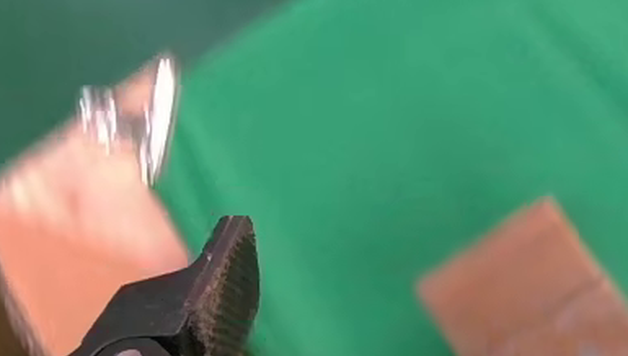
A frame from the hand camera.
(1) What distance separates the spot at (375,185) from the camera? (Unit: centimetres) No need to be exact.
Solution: 45 centimetres
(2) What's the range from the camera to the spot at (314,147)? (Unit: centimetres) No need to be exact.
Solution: 47 centimetres
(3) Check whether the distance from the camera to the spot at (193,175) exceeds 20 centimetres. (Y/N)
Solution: Y
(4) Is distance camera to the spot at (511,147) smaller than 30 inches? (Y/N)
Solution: Y
